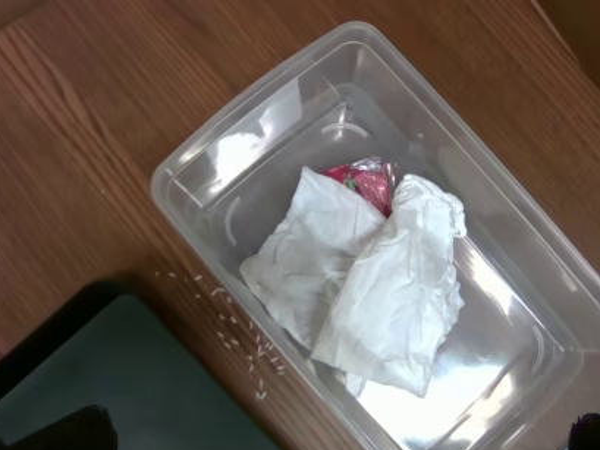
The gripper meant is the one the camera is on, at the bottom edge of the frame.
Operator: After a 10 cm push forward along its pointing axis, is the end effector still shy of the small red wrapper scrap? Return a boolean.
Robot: true
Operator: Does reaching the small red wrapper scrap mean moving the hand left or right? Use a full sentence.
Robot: To center on the small red wrapper scrap, the arm must translate right.
